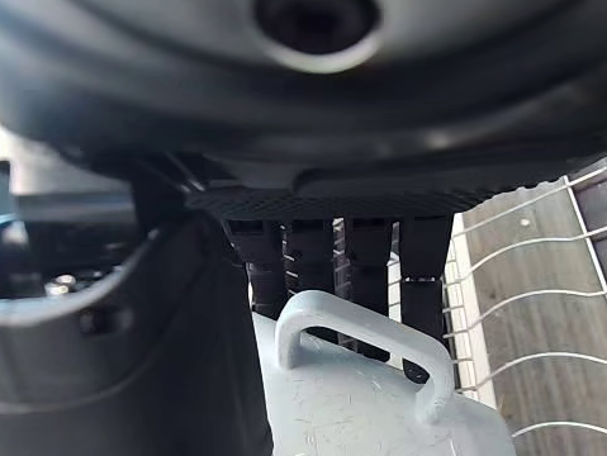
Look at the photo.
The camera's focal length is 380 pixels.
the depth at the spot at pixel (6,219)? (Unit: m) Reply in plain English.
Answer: The spot at pixel (6,219) has a depth from the camera of 0.054 meters.
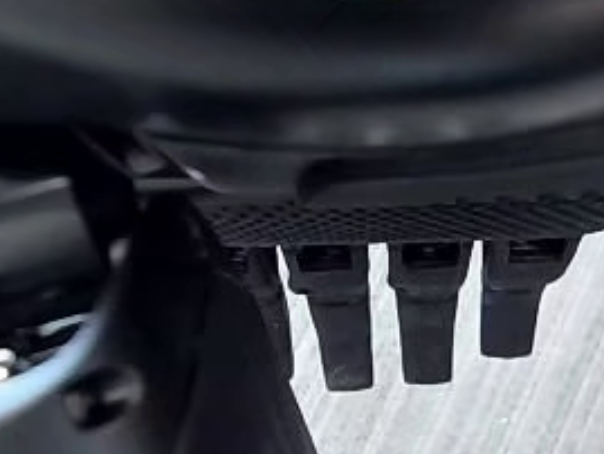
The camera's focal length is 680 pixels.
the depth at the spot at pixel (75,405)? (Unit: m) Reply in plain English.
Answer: The spot at pixel (75,405) has a depth from the camera of 0.052 meters.
